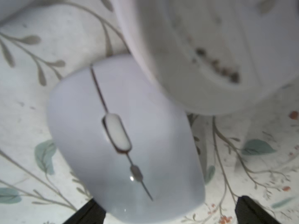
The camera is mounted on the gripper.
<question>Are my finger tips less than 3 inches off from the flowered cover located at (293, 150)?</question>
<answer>No</answer>
